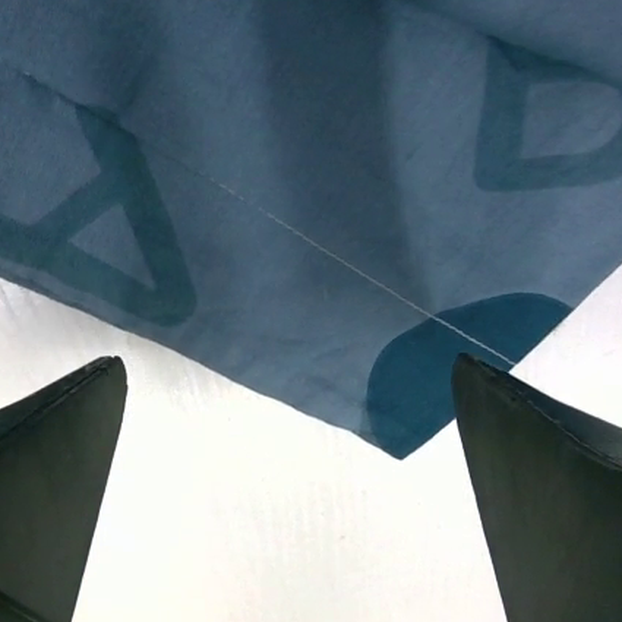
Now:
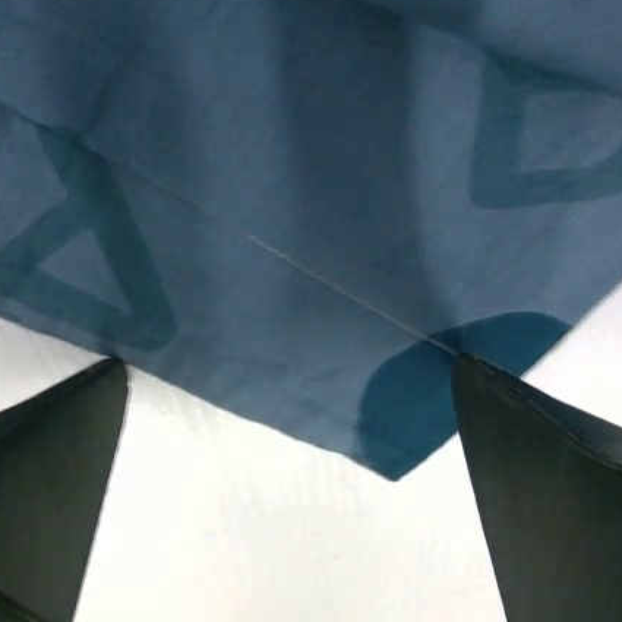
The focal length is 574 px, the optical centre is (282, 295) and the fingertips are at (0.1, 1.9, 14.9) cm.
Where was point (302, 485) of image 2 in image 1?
[311, 461]
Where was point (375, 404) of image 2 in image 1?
[383, 381]
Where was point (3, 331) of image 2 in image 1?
[34, 304]
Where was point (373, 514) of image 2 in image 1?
[380, 493]
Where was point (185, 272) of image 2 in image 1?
[206, 249]
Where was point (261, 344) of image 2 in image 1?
[276, 320]
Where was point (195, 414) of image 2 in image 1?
[211, 388]
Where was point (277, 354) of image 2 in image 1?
[291, 330]
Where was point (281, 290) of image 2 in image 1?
[296, 267]
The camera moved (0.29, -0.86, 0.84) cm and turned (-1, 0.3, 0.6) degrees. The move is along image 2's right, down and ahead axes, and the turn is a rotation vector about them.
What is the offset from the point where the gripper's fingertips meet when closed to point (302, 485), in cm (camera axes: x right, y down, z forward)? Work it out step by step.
Match in image 1: (311, 461)
Lens distortion: small
With the camera's turn undone = (311, 461) rotated by (1, -0.3, -0.6) degrees = (310, 450)
Disparity in y = 450 − 485 = -35 px
Pixels from centre = 450 − 295 = 155 px
Depth = (focal length × move down − pixels from centre × move ahead) / disparity = (574 × (-0.86) − 155 × 0.84) / (-35) = (-493.64 − 130.2) / (-35) = -623.84 / (-35) = 17.8 cm
Right of the camera = (x − centre x) × depth / focal length = (302 − 282) × 17.8 / 574 = 0.6 cm
Down from the camera = (y − centre y) × depth / focal length = (485 − 295) × 17.8 / 574 = 5.9 cm
Offset = (right, down, depth) − fingertips = (0.6, 5.9, 17.8) − (0.1, 1.9, 14.9) = (0.5, 4.0, 2.9) cm
Is that point where the fingertips would close? no
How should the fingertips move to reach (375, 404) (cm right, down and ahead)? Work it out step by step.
Match in image 1: (383, 381)
Lens distortion: small
With the camera's turn undone = (383, 381) rotated by (1, -0.3, -0.6) degrees = (381, 370)
Disparity in y = 370 − 404 = -34 px
Pixels from centre = 370 − 295 = 75 px
Depth = (focal length × move down − pixels from centre × move ahead) / disparity = (574 × (-0.86) − 75 × 0.84) / (-34) = (-493.64 − 63) / (-34) = -556.64 / (-34) = 16.4 cm
Right of the camera = (x − centre x) × depth / focal length = (375 − 282) × 16.4 / 574 = 2.7 cm
Down from the camera = (y − centre y) × depth / focal length = (404 − 295) × 16.4 / 574 = 3.1 cm
Offset = (right, down, depth) − fingertips = (2.7, 3.1, 16.4) − (0.1, 1.9, 14.9) = (2.6, 1.2, 1.5) cm
Is that point where the fingertips would close? no
